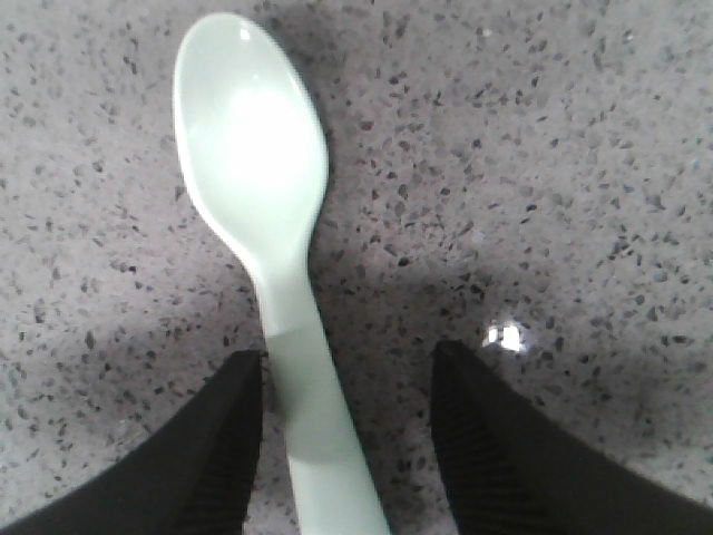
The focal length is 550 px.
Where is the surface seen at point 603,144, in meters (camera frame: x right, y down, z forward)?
(0.062, -0.024, 0.134)

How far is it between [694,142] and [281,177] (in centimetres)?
9.8

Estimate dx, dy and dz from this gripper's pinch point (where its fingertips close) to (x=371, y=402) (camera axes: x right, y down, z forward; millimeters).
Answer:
(7, 9, 15)

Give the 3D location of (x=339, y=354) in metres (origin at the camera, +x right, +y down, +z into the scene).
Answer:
(-0.001, 0.027, 0.135)

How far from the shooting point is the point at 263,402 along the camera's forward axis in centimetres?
13.5

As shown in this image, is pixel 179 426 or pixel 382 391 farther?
pixel 382 391

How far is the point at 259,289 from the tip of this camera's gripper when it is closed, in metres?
0.029

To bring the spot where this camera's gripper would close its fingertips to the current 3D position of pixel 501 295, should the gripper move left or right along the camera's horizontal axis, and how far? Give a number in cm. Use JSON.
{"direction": "right", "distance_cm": 3.8}

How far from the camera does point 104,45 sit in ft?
0.458

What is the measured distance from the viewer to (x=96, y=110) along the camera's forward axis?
5.49 inches

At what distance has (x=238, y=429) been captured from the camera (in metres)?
0.097

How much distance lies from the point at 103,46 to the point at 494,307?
117mm

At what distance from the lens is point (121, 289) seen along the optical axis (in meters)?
0.139

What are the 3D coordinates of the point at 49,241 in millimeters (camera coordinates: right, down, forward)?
(-74, -1, 140)

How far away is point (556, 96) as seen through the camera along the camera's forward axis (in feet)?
0.441

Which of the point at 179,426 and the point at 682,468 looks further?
the point at 682,468

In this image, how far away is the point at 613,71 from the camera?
0.134 meters

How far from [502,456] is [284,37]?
0.107 m

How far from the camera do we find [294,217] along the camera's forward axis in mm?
127

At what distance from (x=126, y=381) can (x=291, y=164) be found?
68mm

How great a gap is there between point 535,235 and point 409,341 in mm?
40

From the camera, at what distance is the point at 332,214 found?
13.7cm

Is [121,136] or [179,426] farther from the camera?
[121,136]

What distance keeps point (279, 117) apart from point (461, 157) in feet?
0.148

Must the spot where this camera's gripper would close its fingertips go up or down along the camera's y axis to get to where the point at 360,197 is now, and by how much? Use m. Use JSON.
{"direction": "up", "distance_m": 0.042}
